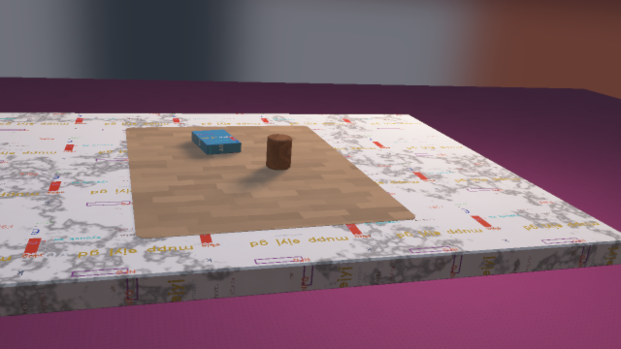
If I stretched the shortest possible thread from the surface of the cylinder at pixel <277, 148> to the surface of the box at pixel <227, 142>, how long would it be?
6.0 cm
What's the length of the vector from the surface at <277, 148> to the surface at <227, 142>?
9.8 cm
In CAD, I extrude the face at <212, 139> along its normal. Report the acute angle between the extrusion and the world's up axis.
0 deg
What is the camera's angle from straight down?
71 deg
